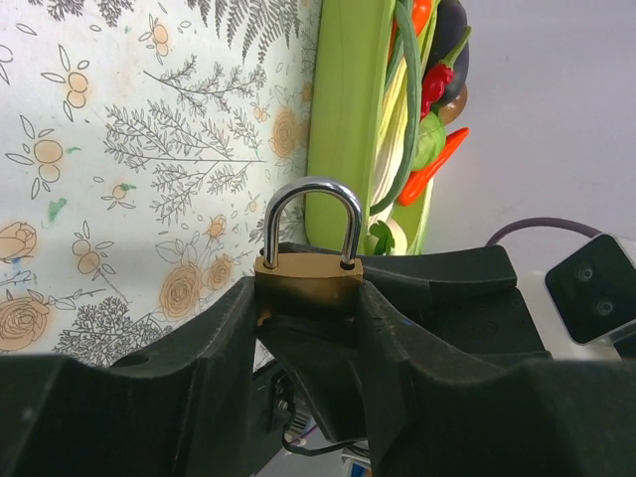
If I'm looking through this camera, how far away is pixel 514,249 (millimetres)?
Close to 655 mm.
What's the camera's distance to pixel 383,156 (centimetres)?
It's roughly 42.0 cm from the lens.
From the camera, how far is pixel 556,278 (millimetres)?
About 205 mm.
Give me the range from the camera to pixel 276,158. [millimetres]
355 mm or so.
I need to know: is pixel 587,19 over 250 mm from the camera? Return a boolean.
True
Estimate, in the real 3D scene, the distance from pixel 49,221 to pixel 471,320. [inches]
Around 8.2 in, point to point.
